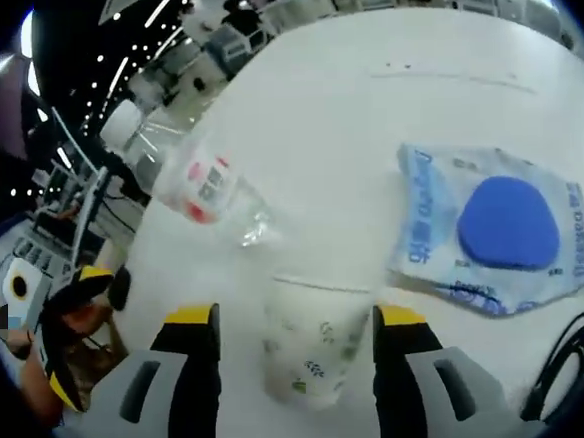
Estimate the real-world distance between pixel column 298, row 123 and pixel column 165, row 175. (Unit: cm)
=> 20.7 cm
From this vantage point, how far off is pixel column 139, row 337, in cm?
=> 25.0 cm
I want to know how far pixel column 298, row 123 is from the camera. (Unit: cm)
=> 27.6 cm
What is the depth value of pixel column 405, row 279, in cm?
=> 13.6 cm
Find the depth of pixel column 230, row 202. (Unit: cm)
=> 16.6 cm
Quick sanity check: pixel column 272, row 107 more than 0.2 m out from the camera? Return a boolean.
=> true
